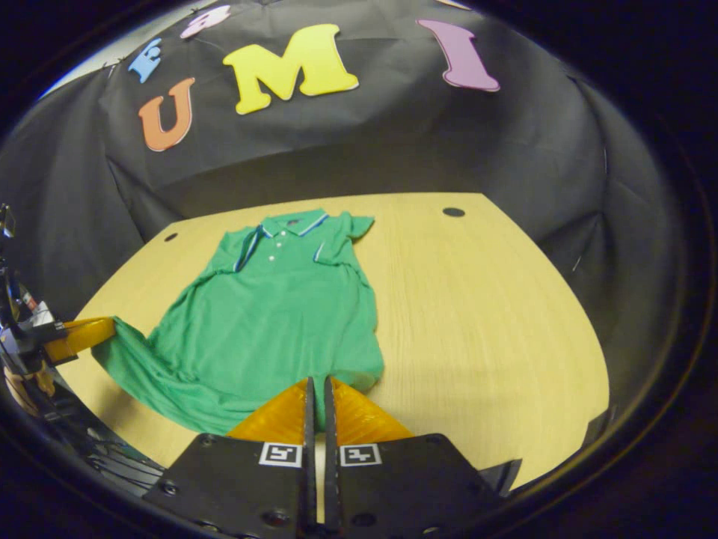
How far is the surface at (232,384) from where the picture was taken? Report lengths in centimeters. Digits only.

22.3

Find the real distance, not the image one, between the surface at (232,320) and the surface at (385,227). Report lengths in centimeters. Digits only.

35.3

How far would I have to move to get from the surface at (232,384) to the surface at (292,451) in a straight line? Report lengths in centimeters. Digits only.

21.8

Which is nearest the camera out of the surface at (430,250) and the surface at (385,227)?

surface at (430,250)

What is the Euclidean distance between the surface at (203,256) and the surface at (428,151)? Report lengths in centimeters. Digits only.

62.2

